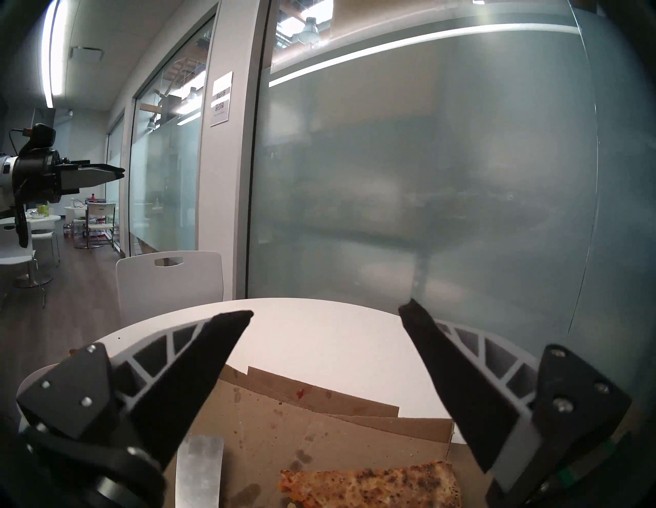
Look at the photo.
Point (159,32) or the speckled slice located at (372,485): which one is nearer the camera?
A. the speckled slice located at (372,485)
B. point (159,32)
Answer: A
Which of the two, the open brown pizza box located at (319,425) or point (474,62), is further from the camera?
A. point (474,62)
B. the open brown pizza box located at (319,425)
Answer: A
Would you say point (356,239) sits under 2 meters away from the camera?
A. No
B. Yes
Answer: B
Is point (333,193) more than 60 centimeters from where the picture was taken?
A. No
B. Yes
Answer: B
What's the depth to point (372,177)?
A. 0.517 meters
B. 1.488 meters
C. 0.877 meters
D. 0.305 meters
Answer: C
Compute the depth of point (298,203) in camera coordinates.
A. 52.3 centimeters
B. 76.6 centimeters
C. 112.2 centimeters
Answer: C
